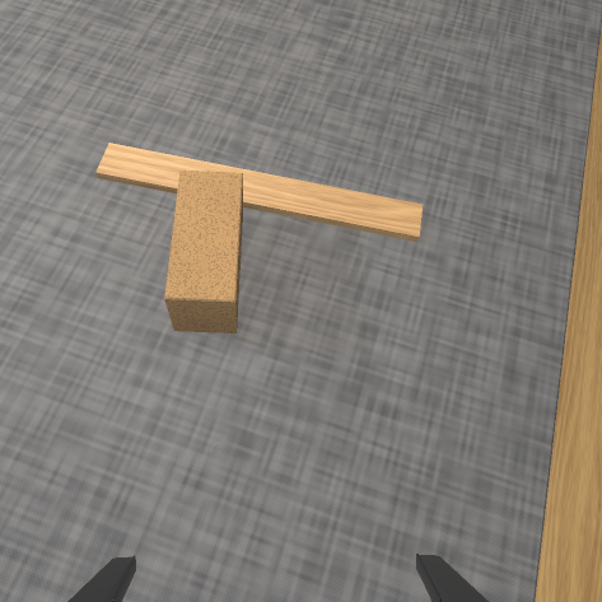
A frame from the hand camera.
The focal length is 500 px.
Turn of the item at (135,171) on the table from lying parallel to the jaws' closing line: 12 deg
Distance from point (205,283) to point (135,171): 5.0 inches
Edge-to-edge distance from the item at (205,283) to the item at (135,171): 0.3 inches
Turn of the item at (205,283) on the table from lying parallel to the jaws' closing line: 88 deg
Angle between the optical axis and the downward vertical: 29 deg
